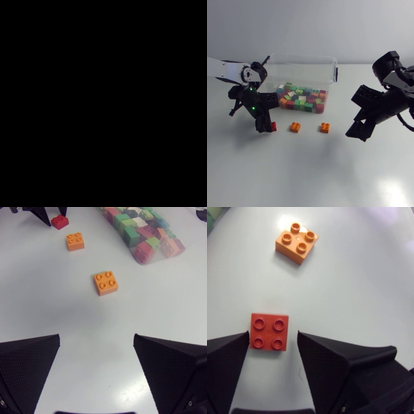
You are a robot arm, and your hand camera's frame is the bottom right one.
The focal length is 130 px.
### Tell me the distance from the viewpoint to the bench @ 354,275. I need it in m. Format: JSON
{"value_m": 0.148}

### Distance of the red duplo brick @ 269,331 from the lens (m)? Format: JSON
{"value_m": 0.104}

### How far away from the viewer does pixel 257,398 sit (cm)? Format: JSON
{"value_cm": 11.9}

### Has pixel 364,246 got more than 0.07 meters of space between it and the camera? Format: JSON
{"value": true}

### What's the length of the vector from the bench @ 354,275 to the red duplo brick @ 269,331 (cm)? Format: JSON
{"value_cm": 11.3}

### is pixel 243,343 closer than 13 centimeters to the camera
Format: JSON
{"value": true}

